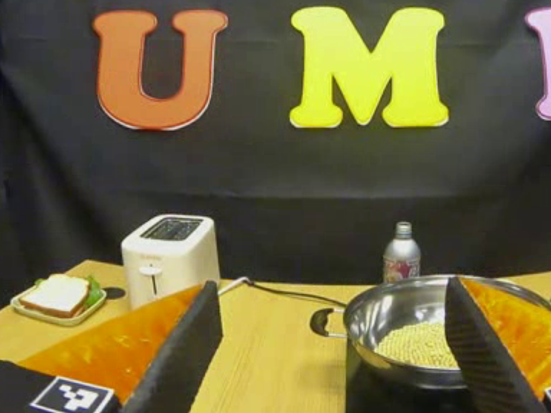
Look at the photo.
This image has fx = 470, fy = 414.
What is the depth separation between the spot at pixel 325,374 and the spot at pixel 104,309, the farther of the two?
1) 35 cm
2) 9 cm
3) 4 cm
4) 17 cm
4
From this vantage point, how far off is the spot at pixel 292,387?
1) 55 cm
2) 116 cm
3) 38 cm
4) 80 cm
1
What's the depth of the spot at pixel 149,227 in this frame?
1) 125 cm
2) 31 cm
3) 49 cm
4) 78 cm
4
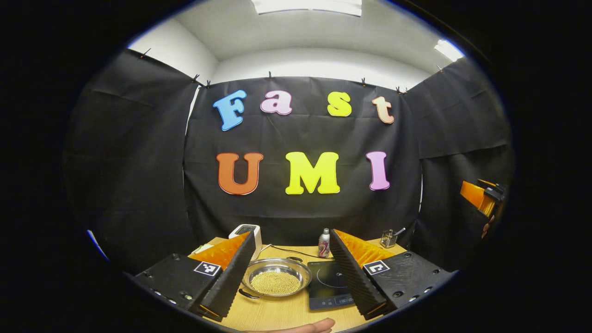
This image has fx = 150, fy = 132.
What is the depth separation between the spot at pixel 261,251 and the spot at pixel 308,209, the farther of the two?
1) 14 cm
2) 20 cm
2
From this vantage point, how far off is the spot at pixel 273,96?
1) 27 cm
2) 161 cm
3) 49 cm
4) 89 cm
4
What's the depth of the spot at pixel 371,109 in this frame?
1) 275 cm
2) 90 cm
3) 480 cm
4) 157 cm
2
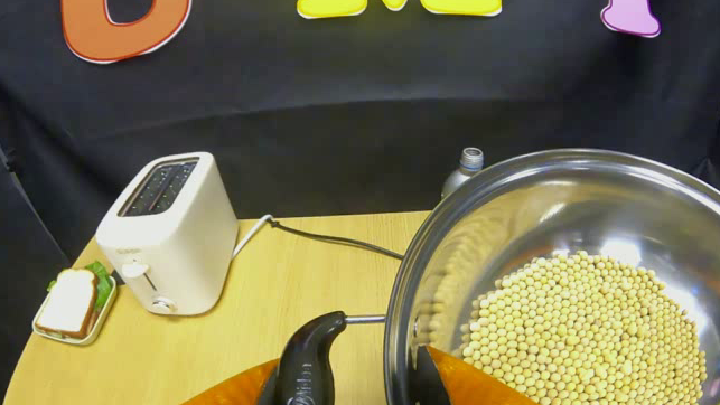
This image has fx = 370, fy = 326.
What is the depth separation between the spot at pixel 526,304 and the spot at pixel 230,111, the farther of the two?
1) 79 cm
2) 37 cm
2
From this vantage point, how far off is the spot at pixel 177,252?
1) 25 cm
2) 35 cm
2
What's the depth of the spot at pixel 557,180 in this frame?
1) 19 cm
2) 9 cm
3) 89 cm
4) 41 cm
1
